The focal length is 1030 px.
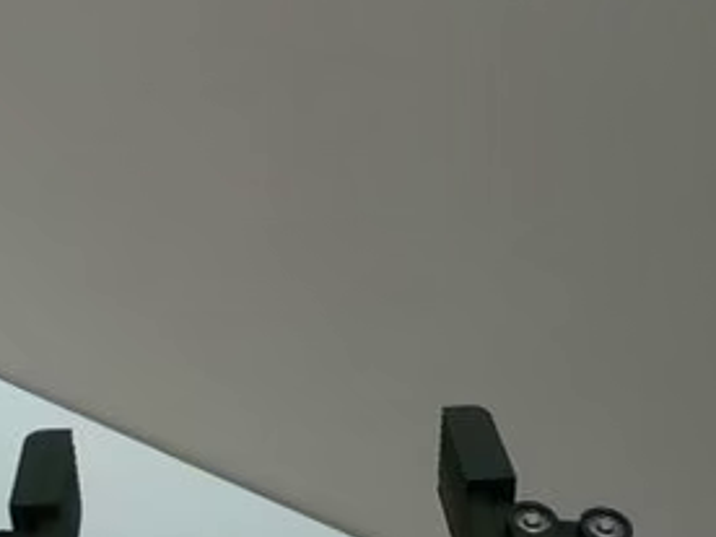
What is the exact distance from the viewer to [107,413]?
45.0cm

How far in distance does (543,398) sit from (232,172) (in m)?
0.14

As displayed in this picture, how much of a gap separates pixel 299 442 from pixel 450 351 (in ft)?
0.27

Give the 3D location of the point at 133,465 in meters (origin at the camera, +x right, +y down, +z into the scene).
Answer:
(-0.095, 0.083, 0.432)

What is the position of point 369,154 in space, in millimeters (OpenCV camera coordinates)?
(4, -40, 353)

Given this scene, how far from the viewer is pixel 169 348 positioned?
0.42 meters

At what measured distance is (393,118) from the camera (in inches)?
13.56

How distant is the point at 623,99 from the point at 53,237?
0.793 feet

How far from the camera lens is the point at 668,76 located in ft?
1.00

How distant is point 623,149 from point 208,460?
219 millimetres

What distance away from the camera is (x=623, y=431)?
14.06 inches

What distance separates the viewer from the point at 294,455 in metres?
0.42

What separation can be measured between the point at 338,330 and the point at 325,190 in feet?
0.18

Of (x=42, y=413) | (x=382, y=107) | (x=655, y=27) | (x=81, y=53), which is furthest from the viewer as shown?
(x=42, y=413)

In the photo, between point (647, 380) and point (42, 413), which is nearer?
point (647, 380)

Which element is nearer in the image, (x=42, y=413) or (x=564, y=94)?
(x=564, y=94)

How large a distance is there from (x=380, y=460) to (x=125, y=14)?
0.20 meters

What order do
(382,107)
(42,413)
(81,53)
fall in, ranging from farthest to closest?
(42,413) → (81,53) → (382,107)

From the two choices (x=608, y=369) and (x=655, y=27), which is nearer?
(x=655, y=27)

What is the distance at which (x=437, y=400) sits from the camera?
38.2 centimetres

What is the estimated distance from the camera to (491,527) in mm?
151

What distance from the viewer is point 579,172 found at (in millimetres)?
328

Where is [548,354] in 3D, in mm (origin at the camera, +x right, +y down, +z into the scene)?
(63, 28, 357)
